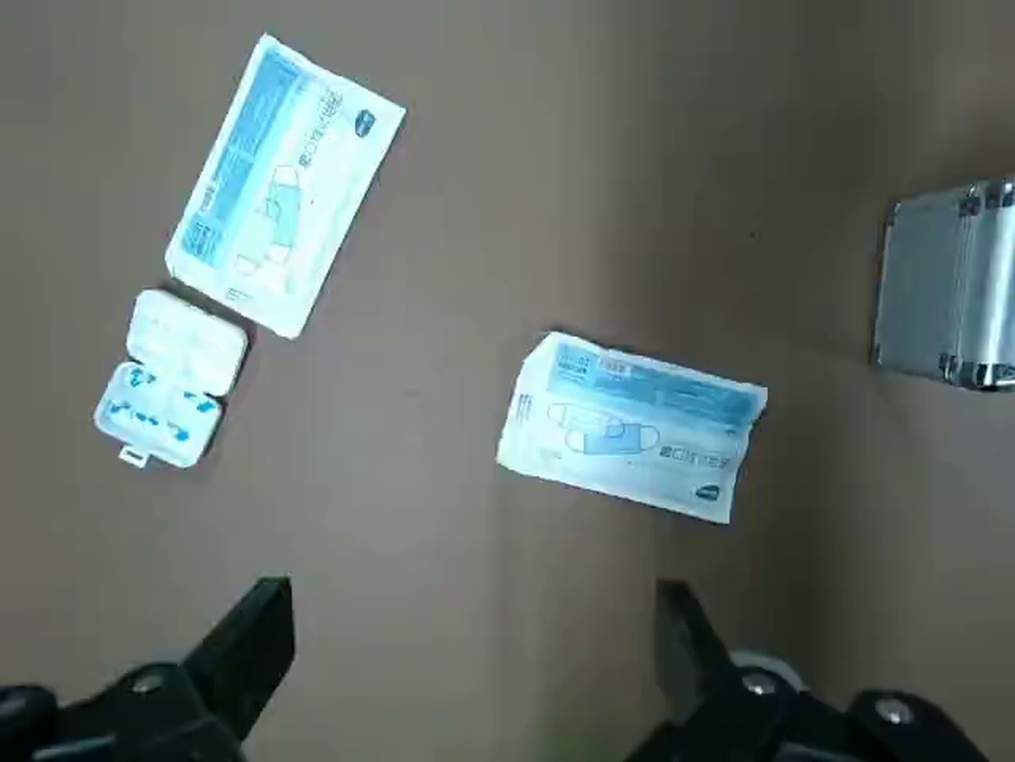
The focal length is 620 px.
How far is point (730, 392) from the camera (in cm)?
60.5
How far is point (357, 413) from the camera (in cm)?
62.3
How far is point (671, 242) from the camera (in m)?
0.590
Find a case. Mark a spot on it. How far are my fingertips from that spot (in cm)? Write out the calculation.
Where the fingertips would meet: at (477, 589), depth ≈ 15.6 cm
Case: at (160, 405), depth ≈ 61.6 cm
Forward = object depth - fingertip depth = 61.6 - 15.6 = 46.0 cm
Right of the fingertips ≈ -34.3 cm
Down from the fingertips ≈ -3.5 cm
Total distance = sqrt(forward^2 + right^2 + down^2) = sqrt(46.0^2 + (-34.3)^2 + (-3.5)^2) = 57.5 cm
